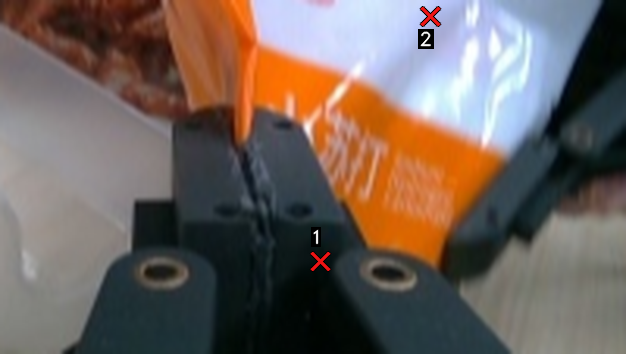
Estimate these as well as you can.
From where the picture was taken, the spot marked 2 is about 17.7 cm away.
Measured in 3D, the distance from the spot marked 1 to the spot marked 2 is 11.0 cm.
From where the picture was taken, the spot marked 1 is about 8.4 cm away.
